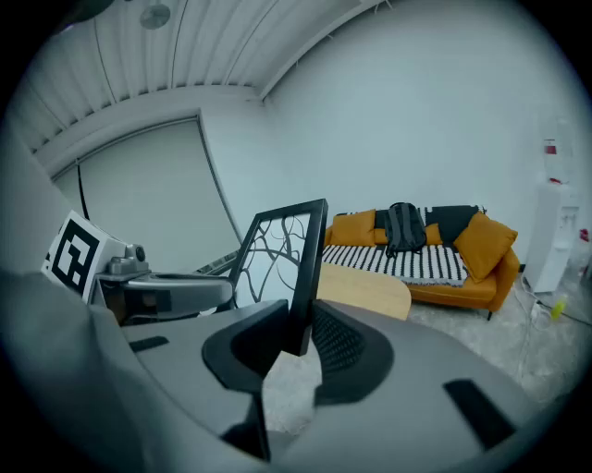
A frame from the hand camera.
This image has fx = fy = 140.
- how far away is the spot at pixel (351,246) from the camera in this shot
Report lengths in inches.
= 54.8
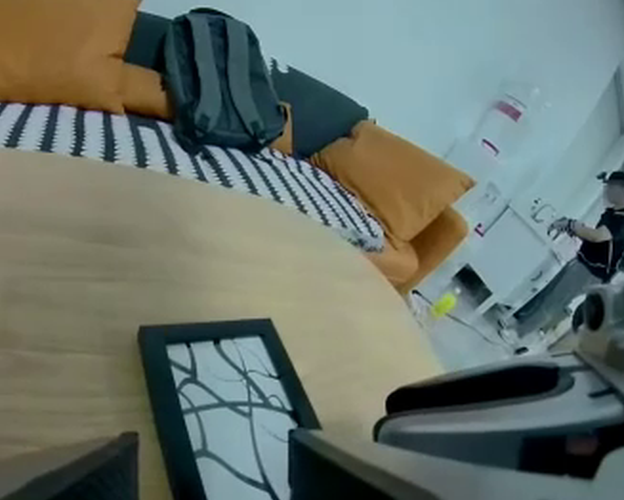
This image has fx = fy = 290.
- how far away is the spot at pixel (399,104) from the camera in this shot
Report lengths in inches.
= 53.0
